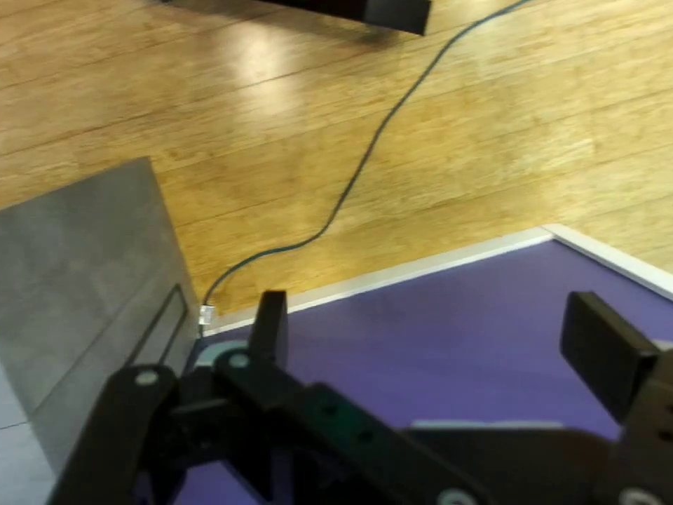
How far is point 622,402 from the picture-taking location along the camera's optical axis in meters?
0.131

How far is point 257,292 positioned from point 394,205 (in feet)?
1.329

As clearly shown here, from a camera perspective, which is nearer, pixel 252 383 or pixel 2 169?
pixel 252 383

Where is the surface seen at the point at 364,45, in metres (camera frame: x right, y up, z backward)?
(0.059, 0.448, -1.117)

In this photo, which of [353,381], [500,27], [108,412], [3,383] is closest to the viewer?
[108,412]

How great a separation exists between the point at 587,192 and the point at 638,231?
0.585ft

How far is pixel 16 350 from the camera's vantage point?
1.854ft

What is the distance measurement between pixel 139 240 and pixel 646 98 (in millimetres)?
1174

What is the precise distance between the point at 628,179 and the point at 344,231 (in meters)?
0.705

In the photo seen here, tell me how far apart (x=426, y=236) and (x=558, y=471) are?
121.2cm

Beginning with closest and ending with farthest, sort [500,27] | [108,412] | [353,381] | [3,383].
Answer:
[108,412], [3,383], [353,381], [500,27]

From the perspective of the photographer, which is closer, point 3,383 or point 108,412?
point 108,412

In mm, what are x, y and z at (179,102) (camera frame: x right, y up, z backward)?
(-345, 331, -1128)

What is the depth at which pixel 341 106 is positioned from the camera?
1.161 meters

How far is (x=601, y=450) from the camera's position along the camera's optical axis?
9.1cm

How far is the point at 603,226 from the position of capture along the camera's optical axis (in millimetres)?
1305

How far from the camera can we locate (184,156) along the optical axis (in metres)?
1.170

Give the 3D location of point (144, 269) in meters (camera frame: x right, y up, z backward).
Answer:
(-0.375, -0.033, -0.997)

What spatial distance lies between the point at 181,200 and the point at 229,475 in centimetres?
67.9

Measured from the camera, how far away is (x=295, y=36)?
110.1cm

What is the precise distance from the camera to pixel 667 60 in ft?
3.868

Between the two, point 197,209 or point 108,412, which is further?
point 197,209

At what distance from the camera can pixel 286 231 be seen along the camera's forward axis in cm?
125.6
